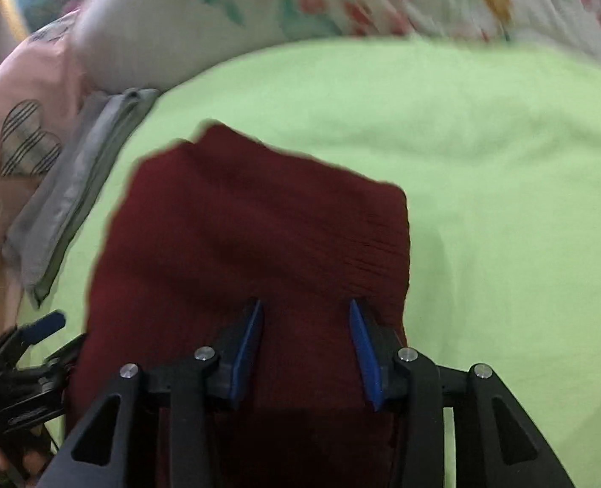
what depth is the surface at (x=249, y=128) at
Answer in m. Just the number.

0.25

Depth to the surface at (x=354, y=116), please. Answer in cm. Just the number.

21

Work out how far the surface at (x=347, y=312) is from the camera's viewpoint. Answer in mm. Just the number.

113

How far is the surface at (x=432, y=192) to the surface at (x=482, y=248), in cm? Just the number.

5

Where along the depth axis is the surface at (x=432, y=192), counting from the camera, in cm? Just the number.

16

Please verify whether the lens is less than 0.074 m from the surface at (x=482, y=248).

no

